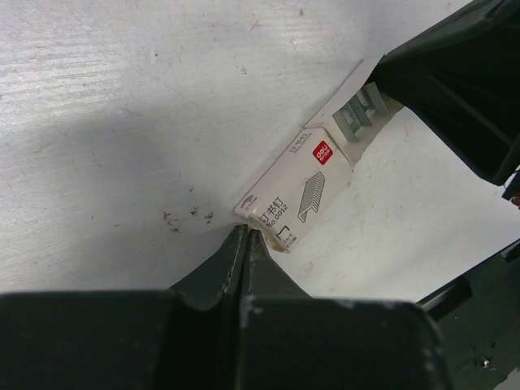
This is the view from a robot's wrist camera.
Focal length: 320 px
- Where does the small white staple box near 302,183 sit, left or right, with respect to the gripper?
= right
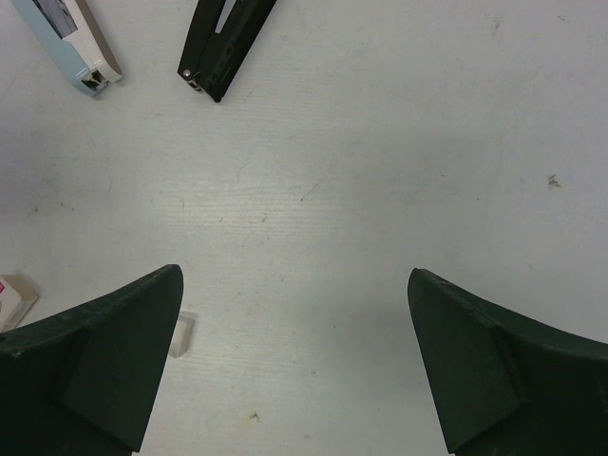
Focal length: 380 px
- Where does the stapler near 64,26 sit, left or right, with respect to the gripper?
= left
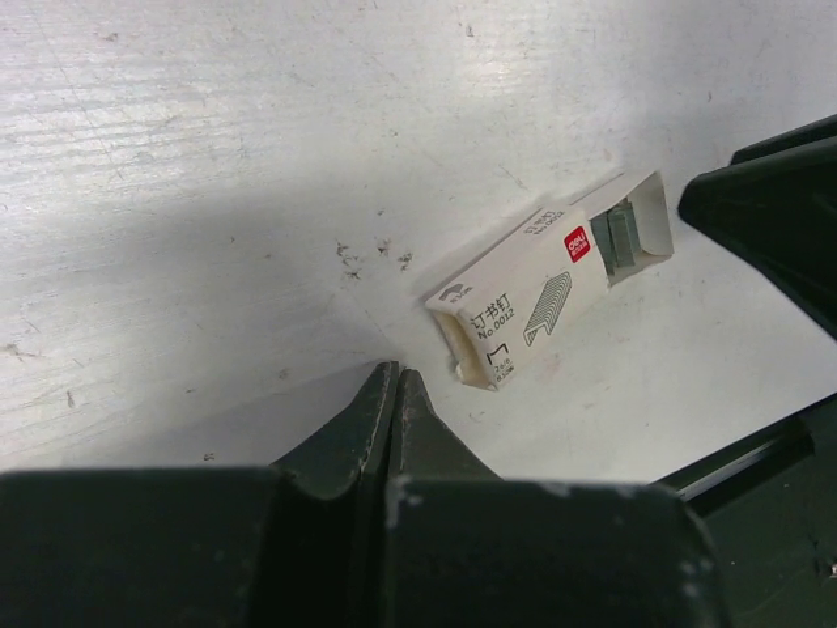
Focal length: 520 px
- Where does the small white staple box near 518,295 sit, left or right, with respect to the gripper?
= right
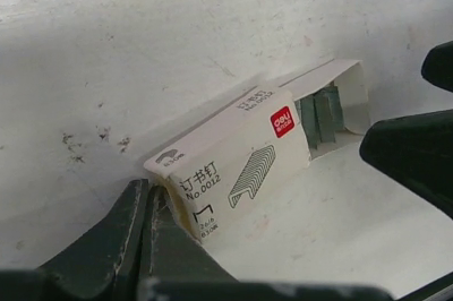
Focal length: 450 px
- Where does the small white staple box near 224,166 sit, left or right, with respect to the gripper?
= right
